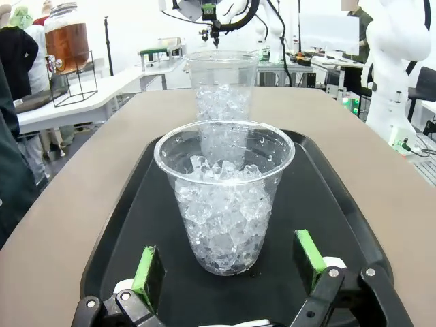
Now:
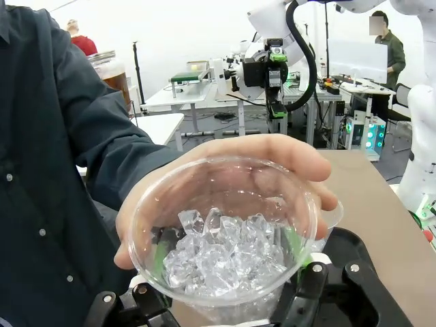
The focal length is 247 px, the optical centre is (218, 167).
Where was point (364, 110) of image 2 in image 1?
[337, 84]
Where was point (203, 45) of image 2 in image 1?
[175, 24]
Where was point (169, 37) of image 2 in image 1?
[143, 16]
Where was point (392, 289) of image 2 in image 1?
[356, 186]
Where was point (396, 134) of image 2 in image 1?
hidden
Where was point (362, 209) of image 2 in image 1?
[315, 122]
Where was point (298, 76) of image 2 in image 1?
[269, 52]
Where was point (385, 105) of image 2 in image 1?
[358, 80]
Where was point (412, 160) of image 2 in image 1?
[375, 91]
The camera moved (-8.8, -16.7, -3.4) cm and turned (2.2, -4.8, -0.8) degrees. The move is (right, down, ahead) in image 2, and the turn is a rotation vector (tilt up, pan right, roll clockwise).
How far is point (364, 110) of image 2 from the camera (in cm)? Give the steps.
In image 1: (337, 84)
Lens distortion: too large to triangulate
Depth ≈ 227.9 cm
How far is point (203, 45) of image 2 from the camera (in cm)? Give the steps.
In image 1: (175, 24)
Lens distortion: too large to triangulate
Depth ≈ 293.6 cm
